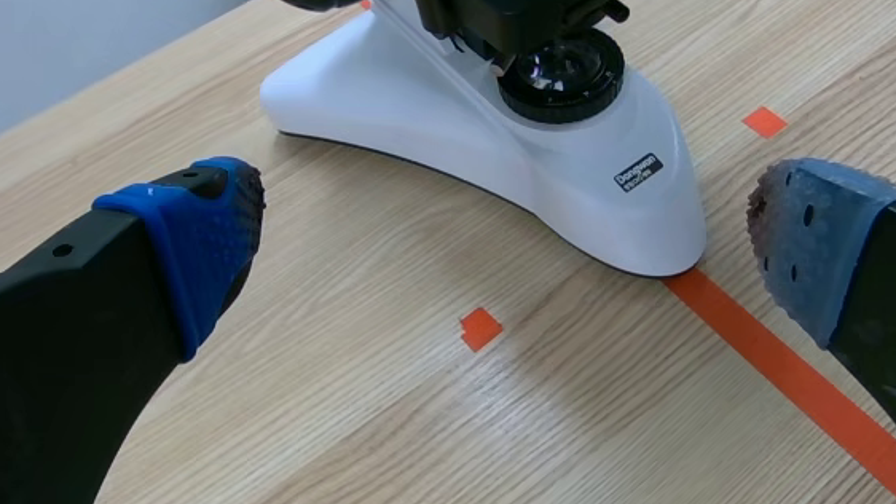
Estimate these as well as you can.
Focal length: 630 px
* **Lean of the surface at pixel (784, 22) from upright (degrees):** 90°
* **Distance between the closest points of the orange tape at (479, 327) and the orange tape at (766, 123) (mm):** 196 mm
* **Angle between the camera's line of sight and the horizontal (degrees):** 57°
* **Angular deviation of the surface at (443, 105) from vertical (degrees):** 62°
